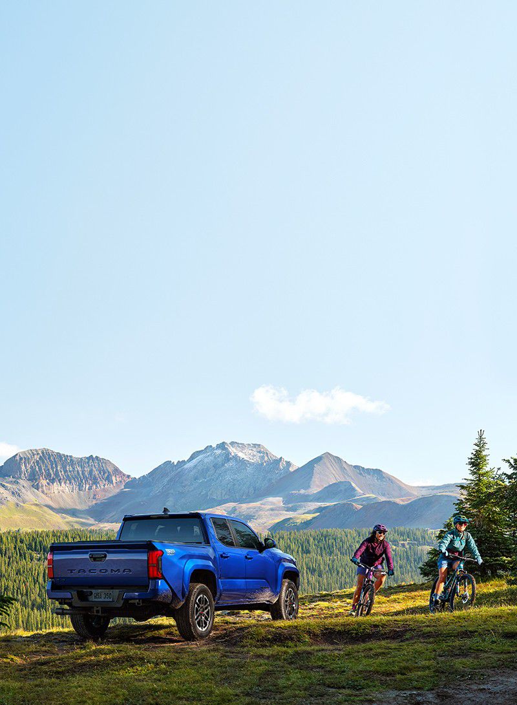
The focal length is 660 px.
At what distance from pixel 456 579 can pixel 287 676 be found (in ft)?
24.7

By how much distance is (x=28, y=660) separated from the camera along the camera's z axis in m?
11.8

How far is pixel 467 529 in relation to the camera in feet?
93.5

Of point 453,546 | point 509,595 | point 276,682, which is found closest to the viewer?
point 276,682

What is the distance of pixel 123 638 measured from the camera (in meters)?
13.4

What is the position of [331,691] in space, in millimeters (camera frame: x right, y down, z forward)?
(925, 4314, 8438)

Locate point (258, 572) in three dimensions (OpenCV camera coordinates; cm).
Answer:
(-1, 486, 1464)

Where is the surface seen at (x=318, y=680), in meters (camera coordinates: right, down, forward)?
(0.81, 4.43, 8.96)

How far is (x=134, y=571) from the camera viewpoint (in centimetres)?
1173

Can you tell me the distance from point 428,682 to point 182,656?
13.3ft

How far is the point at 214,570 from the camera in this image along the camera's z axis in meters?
13.1

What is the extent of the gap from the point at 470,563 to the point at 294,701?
21.4m

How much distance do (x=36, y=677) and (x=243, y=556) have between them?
516 cm

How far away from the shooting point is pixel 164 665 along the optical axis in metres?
9.93

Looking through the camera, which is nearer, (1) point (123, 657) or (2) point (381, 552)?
(1) point (123, 657)

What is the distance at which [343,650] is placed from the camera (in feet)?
35.3

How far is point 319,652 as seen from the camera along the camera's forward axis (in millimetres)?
10562

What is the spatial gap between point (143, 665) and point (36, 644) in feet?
14.0

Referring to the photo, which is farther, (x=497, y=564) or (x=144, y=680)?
(x=497, y=564)

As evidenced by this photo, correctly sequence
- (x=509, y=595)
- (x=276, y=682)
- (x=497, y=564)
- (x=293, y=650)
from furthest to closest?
1. (x=497, y=564)
2. (x=509, y=595)
3. (x=293, y=650)
4. (x=276, y=682)

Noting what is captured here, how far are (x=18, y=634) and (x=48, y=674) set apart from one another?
5664 millimetres

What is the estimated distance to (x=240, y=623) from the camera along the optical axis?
48.8 feet

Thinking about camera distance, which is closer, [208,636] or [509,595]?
[208,636]
